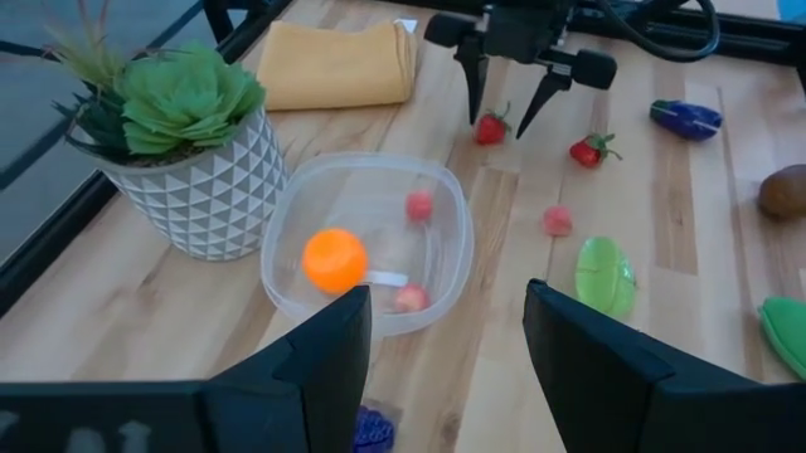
Input: How much do the fingers need to go left or right to get in line with the orange ball seen at column 334, row 259?
[A] right: 7 cm
[B] left: 7 cm
Output: [B]
Input: How much does the wrist need to advance for the fingertips to be even with the orange ball seen at column 334, row 259?
[A] 34 cm
[B] 20 cm
Output: [B]
